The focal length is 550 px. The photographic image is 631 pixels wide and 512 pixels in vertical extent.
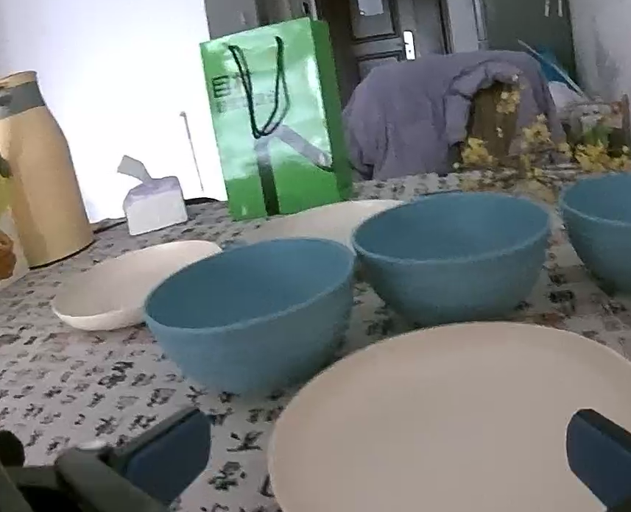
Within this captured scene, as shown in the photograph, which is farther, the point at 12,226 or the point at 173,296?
the point at 12,226

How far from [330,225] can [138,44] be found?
2931mm

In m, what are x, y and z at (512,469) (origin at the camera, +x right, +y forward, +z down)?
(0.100, 0.256, 0.111)

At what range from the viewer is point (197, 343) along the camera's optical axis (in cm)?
32.2

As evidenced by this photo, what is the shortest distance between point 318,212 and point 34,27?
11.649ft

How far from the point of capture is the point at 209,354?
32.6 cm

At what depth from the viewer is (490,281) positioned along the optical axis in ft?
1.148

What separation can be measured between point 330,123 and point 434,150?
0.670 m

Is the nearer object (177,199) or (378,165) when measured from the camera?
(177,199)

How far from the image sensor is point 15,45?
10.826ft

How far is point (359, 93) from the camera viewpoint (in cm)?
144.8

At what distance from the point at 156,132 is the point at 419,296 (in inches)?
126.21

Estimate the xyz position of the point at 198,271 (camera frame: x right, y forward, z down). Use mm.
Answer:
(-95, 439, 12)

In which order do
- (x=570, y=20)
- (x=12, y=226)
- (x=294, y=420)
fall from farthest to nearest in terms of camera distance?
(x=570, y=20)
(x=12, y=226)
(x=294, y=420)

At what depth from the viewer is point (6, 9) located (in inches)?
126.31

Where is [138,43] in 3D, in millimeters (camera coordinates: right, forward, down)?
(-1121, 3083, -1302)

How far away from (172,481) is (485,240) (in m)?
0.396

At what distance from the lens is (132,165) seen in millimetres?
905

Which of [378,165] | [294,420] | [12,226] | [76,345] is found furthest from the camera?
[378,165]

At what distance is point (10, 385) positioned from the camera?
0.464 metres

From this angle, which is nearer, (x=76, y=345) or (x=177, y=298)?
(x=177, y=298)

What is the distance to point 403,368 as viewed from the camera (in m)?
0.341

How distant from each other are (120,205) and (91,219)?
0.290 meters
